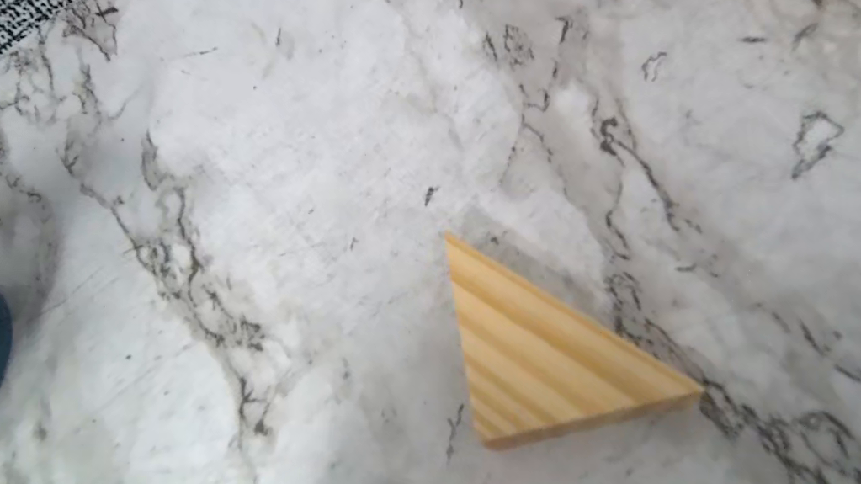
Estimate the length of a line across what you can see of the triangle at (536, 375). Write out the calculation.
True span ≈ 2.7 cm
Opposite edges: (493, 447), (576, 311)
Span in pixels = √((576 − 493)² + (447 − 311)²) = 159 px
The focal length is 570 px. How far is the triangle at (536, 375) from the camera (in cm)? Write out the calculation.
Distance = focal length × true span ÷ span in pixels = 570 × 2.7 ÷ 159 = 9.7 cm
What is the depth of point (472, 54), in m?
0.153
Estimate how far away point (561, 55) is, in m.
0.145
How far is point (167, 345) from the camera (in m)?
0.142
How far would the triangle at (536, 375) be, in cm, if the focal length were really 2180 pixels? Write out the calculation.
Distance = focal length × true span ÷ span in pixels = 2180 × 2.7 ÷ 159 = 37.0 cm
